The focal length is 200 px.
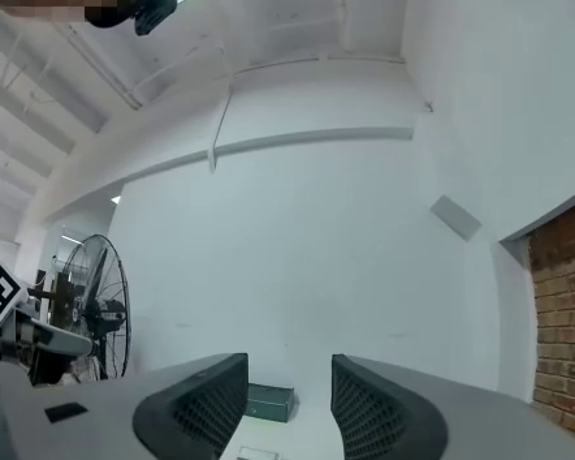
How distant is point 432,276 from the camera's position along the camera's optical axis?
75.9 cm

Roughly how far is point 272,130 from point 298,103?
0.321 m

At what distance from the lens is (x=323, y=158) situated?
115.4cm

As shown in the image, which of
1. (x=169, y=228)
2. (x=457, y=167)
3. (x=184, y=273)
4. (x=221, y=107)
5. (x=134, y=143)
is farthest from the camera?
(x=134, y=143)

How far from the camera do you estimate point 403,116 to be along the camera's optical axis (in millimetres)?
1093

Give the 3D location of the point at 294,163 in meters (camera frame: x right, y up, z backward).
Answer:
(0.042, 0.404, -1.183)

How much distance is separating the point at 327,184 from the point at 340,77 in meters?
1.044

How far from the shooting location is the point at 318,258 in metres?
0.914

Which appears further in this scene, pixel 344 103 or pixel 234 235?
pixel 344 103

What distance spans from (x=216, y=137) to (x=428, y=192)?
1427mm

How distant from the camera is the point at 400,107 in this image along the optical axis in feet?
3.720

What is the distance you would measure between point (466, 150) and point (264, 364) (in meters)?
1.469

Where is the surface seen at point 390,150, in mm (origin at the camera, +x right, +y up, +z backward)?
(614, 494, -1085)

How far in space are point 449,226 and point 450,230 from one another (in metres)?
0.021

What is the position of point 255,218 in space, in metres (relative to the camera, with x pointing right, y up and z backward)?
(-0.175, 0.066, -1.082)

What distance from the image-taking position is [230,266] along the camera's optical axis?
99.8cm

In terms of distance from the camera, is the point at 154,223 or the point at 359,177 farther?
the point at 154,223

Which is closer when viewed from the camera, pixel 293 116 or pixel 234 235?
pixel 234 235

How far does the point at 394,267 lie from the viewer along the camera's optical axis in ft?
2.680

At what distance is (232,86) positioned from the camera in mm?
1662

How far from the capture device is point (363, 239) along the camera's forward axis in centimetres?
90.4

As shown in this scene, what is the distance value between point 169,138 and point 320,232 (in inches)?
62.14

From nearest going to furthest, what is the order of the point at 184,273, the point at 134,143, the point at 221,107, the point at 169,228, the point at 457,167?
the point at 457,167 → the point at 184,273 → the point at 169,228 → the point at 221,107 → the point at 134,143
